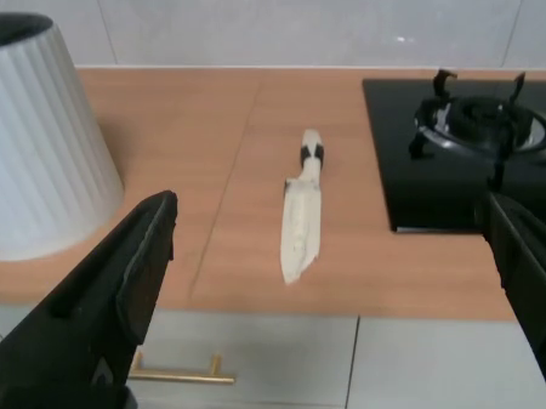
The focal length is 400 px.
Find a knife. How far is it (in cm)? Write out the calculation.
Pixel: (301, 217)
Edges: (283, 205), (321, 207)
Span in the image = √((321 - 283)² + (207 - 205)²) = 38 px
Physical span ≈ 4.1 cm
Distance from the camera = focal length × physical span / span in the image = 400 × 4.1 / 38 = 43.2 cm
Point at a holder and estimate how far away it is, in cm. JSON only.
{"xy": [11, 137], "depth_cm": 34.4}
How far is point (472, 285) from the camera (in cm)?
37.1
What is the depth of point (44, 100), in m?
0.353
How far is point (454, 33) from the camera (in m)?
0.717
